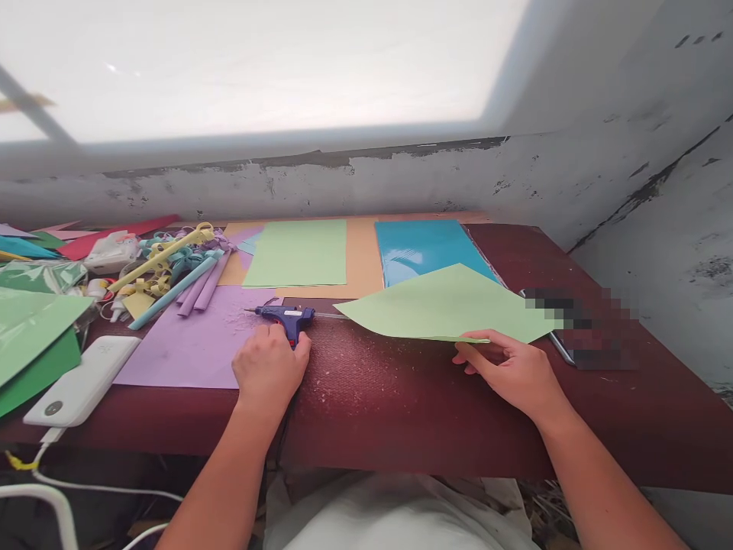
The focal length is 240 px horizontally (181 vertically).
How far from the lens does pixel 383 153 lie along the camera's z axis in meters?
0.588

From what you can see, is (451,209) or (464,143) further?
(451,209)

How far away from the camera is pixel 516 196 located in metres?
0.743

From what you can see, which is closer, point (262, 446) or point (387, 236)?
point (262, 446)

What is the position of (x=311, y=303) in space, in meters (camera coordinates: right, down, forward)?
(-0.102, 0.067, 0.429)

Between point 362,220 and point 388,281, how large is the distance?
0.901 ft

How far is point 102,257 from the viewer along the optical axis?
1.496ft

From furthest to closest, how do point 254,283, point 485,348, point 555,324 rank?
point 254,283 > point 555,324 > point 485,348

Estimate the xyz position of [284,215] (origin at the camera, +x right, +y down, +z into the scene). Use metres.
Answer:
(-0.257, -0.247, 0.728)

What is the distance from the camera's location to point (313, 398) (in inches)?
12.26

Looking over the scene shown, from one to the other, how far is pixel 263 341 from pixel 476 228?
579mm

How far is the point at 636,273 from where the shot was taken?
0.959 meters

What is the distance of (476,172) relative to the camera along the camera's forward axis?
660 mm

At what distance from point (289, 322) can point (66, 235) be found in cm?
78.3

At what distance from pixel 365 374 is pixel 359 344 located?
56 mm

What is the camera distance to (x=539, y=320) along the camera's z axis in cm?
41.3

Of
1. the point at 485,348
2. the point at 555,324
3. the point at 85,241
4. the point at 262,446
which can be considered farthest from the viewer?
the point at 85,241

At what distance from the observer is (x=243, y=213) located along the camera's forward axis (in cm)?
71.3

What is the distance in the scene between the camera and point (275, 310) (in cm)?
38.9

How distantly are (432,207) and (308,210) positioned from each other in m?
0.366

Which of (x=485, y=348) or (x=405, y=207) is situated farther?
(x=405, y=207)

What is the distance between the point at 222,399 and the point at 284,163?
0.656 meters

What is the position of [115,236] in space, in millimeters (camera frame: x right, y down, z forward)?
(-580, -119, 486)
